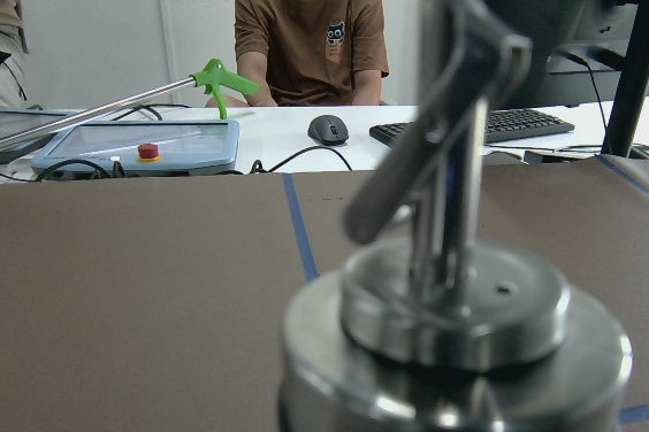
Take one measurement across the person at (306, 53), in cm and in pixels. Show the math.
Actual span ≈ 45.6 cm
Edge pixels: (235, 53), (386, 53)
Apparent span = 386 − 235 = 151 px
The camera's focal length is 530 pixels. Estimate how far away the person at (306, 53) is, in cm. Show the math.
Depth = focal length × actual span / apparent span = 530 × 45.6 / 151 = 160.1 cm
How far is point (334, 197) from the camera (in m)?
0.55
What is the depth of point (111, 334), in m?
0.34
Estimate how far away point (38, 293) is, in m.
0.38
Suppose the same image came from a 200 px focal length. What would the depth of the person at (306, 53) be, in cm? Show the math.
Depth = focal length × actual span / apparent span = 200 × 45.6 / 151 = 60.4 cm
